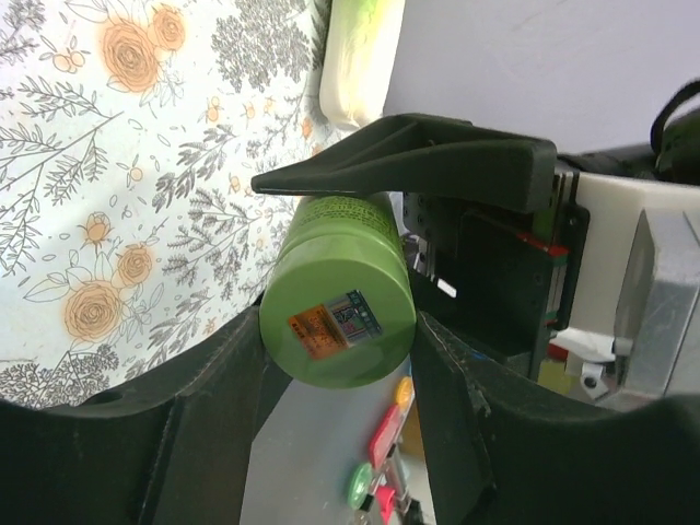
Before I do anything, I need to know how wide the green jar seen at 336,308 is.
A. 0.5 inches
B. 0.9 inches
C. 1.7 inches
Answer: C. 1.7 inches
Next: overall length of the green jar seen at 336,308.
A. 6.0 inches
B. 2.8 inches
Answer: B. 2.8 inches
